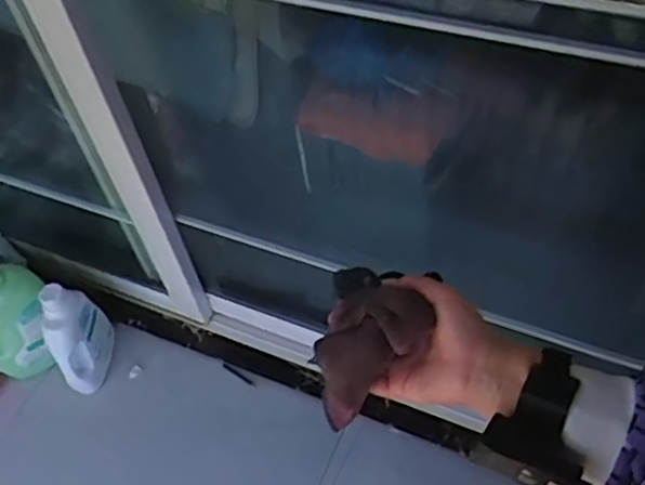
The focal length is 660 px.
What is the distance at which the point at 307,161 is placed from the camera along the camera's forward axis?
1.602m

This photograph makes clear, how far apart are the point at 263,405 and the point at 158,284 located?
1.475ft

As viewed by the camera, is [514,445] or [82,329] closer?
[514,445]

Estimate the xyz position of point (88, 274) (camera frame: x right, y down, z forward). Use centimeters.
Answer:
(-66.1, 9.0, 185.4)

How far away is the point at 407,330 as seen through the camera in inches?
20.57

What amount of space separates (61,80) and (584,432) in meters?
1.050

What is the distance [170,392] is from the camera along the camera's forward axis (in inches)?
70.91

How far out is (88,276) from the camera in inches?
73.05

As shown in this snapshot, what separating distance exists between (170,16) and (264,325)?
830 millimetres

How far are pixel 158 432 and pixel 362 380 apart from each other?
4.575 ft

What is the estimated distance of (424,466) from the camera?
1.412m

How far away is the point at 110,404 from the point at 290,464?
58.0 cm

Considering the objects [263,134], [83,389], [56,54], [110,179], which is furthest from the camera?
[83,389]

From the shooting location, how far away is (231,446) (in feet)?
5.475

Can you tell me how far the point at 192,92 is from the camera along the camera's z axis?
4.886ft

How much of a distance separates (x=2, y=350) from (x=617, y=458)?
161.8 cm

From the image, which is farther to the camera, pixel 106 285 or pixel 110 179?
pixel 106 285

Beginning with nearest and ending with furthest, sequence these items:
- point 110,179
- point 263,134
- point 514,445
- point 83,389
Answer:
1. point 514,445
2. point 110,179
3. point 263,134
4. point 83,389

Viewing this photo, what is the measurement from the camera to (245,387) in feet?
5.655

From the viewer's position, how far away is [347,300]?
560mm

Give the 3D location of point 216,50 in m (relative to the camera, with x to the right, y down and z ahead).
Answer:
(-0.213, -0.388, 1.326)

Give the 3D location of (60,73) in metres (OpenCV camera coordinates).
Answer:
(-0.460, -0.297, 1.151)
